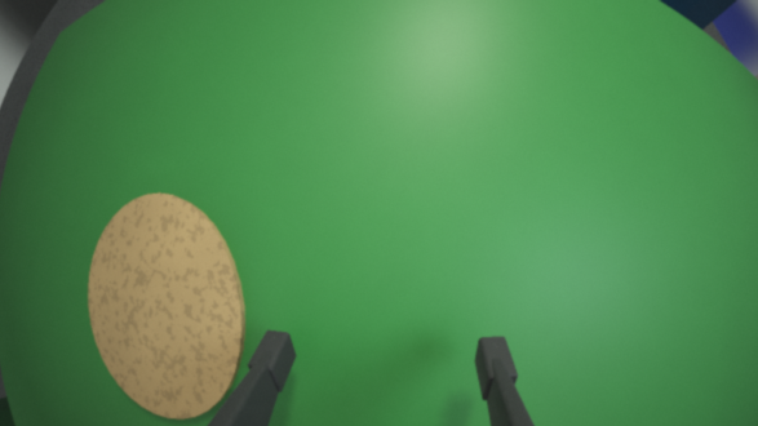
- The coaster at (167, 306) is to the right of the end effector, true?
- nope
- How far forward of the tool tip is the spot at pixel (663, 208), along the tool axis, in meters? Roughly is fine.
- approximately 0.06 meters
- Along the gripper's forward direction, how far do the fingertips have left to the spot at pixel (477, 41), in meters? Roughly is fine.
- approximately 0.09 meters
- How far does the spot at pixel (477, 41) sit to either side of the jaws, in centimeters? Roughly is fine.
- 4 centimeters right
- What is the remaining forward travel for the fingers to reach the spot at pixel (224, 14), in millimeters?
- approximately 95 millimeters
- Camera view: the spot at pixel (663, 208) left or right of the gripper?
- right
